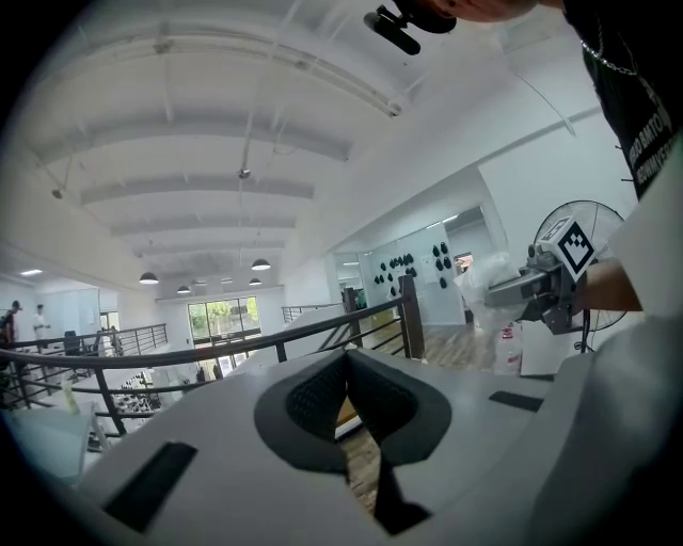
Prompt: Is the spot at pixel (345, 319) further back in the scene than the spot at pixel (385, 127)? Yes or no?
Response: No

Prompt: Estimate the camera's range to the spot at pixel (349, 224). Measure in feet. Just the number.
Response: 9.3

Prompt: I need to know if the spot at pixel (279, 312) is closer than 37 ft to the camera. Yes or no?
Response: Yes

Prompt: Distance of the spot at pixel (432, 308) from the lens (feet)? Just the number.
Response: 11.6

